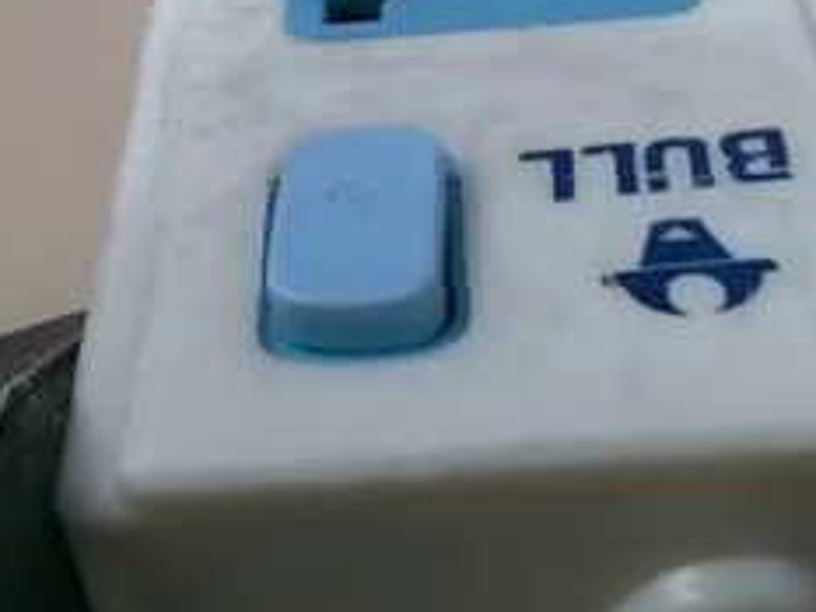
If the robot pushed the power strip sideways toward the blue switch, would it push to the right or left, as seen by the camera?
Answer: left
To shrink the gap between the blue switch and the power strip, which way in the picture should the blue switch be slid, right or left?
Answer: right
